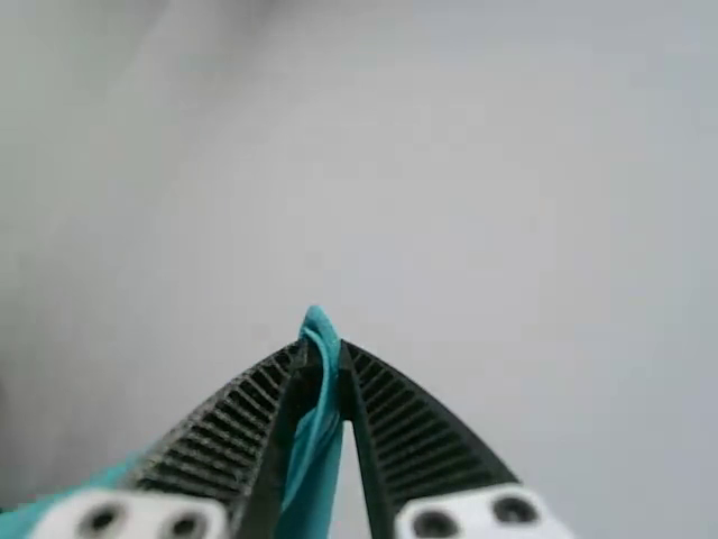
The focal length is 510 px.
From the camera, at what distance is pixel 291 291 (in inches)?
23.35

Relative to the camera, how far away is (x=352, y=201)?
572 millimetres

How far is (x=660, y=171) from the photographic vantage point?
0.439m

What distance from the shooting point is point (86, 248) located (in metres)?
0.776

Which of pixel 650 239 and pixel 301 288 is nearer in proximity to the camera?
pixel 650 239

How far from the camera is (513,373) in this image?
0.460 meters

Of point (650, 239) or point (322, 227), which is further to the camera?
point (322, 227)

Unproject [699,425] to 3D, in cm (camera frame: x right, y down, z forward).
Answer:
(27.1, 12.6, 39.7)

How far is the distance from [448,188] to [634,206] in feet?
0.552

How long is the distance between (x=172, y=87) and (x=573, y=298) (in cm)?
61.0

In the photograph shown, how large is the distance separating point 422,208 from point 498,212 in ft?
0.259

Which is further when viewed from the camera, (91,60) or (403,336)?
(91,60)

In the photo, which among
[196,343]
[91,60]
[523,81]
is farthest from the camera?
[91,60]

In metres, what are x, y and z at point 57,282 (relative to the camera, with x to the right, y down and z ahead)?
(-0.459, 0.029, 0.798)

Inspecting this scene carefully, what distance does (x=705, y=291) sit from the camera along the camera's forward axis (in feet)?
1.346

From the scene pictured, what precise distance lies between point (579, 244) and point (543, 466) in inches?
7.69

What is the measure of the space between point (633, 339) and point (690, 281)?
6.5 cm

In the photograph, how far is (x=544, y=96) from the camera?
496mm

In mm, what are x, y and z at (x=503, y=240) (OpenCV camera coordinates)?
(144, -22, 487)

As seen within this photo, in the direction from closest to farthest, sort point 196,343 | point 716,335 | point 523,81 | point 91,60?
point 716,335 → point 523,81 → point 196,343 → point 91,60

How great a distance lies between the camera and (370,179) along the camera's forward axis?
56.6 cm

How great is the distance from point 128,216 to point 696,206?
68.9 cm

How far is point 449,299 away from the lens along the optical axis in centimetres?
50.0
